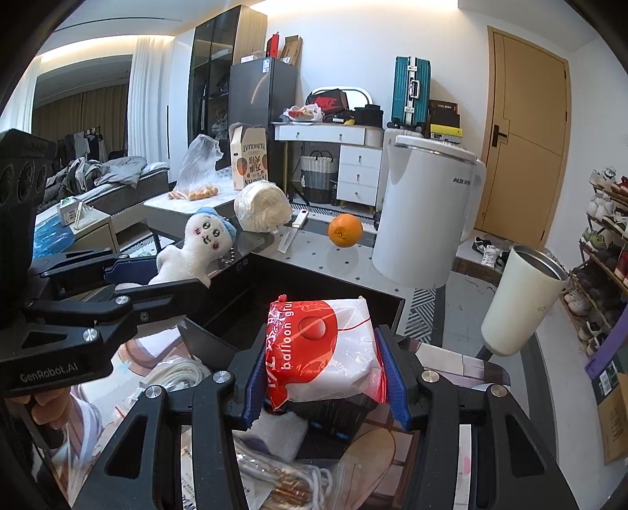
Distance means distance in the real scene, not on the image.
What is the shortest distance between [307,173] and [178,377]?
7.024ft

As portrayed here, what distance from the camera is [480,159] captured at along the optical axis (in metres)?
1.672

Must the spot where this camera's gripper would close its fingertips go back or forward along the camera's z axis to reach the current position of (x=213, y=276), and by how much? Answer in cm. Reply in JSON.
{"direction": "forward", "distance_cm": 8.8}

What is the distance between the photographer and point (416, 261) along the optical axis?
13.67 inches

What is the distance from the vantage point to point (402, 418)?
68mm

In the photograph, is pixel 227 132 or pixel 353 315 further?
pixel 227 132

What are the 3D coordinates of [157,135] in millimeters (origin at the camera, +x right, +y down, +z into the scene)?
(-2409, -1964, 2400)

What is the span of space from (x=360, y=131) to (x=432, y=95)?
833mm

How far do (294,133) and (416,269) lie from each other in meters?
1.953

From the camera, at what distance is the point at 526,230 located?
1.741 m

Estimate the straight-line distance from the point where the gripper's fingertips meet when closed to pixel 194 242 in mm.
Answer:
102

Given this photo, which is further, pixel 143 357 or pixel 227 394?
pixel 143 357

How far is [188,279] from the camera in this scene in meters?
0.112

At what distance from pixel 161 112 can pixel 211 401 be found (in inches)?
151.25

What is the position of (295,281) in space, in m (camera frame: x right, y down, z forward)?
(-0.032, 0.009, 0.250)

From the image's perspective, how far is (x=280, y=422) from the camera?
15.2 cm

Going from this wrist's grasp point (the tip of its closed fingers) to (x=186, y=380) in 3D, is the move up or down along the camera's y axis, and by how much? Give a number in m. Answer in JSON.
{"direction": "down", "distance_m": 0.060}

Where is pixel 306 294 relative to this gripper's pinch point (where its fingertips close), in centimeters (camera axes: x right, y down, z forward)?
(-2.1, -1.4, 12.2)

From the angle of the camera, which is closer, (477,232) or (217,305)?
(217,305)

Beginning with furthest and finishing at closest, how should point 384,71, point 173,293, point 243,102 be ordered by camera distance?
point 243,102 → point 384,71 → point 173,293

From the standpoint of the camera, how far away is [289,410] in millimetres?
160

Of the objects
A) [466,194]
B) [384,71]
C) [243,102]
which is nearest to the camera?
[466,194]

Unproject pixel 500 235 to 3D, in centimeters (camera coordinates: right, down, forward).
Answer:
(173.5, -36.8, 192.0)

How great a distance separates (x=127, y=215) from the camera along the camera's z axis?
126.2 cm

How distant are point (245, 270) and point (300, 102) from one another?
253.8 centimetres

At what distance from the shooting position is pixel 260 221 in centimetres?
47.6

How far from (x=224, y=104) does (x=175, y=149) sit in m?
1.024
